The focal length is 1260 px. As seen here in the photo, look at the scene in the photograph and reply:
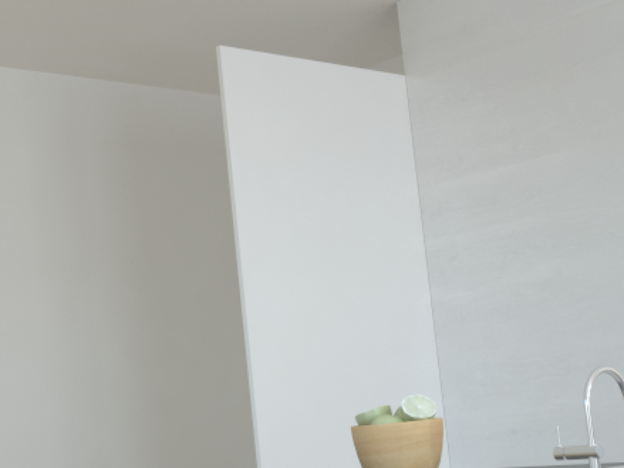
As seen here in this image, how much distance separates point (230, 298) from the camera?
19.6 feet

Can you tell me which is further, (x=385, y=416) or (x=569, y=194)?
(x=569, y=194)

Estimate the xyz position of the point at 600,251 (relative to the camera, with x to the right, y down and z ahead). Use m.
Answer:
(0.98, 0.06, 4.35)

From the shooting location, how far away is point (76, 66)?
17.7ft

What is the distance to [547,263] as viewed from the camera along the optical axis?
4.50m

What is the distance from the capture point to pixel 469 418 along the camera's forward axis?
4.71m

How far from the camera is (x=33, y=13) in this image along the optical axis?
467 cm

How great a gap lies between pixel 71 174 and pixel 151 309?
2.31 ft

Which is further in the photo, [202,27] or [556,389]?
[202,27]

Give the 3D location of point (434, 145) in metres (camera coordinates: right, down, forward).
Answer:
(0.47, -0.34, 4.87)

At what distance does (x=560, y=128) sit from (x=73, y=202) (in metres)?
2.13

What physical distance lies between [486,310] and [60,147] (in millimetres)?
1997

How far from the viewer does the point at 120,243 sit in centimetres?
555

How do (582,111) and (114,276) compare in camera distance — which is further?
(114,276)

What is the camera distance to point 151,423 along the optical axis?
5.50 meters

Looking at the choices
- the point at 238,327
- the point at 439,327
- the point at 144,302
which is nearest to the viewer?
the point at 439,327

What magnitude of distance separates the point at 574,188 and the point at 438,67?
2.55 ft

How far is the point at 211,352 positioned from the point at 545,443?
6.12 ft

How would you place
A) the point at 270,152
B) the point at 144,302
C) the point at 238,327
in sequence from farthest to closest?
1. the point at 238,327
2. the point at 144,302
3. the point at 270,152

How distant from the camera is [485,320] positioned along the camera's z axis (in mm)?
4680

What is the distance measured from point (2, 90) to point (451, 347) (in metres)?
2.16

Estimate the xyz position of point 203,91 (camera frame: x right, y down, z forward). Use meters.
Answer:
(-0.52, -0.68, 6.04)

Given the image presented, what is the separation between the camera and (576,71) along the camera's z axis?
4.44 metres
